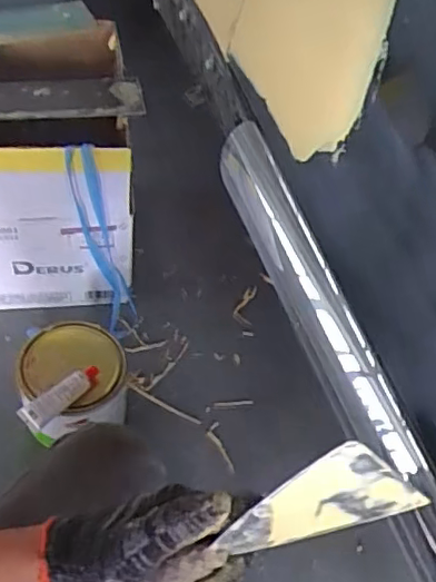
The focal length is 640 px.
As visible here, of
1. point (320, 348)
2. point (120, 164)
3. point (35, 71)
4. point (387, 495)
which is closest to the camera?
point (387, 495)

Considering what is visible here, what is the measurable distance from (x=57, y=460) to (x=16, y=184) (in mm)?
510

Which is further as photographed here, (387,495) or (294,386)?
(294,386)

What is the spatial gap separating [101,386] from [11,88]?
1.556 ft

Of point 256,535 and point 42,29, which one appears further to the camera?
point 42,29

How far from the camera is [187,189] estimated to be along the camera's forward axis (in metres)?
1.440

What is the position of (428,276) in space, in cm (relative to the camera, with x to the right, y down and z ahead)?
(15.3, -1.0, 47.7)

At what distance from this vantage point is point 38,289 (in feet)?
3.692

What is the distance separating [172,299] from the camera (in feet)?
4.052

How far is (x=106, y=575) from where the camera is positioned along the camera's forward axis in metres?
0.358

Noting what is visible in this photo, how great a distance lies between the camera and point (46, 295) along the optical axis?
113.9cm

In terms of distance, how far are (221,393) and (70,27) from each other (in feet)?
2.217

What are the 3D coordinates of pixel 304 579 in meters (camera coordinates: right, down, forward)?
(0.125, 0.419, 0.934)

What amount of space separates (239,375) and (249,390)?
3.9 cm

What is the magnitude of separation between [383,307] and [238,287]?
2.387 feet

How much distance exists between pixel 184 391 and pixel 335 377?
43.6cm

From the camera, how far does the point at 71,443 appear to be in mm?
573

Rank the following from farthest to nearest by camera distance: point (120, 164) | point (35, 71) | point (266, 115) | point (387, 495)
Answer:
point (35, 71) > point (120, 164) > point (266, 115) > point (387, 495)

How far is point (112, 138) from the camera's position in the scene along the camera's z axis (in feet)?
3.194

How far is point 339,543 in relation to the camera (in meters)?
0.985

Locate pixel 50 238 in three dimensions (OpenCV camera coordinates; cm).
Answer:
(-27.1, -8.4, 103.0)

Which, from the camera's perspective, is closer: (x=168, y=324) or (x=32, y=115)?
(x=32, y=115)

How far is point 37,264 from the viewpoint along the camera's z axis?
1074mm
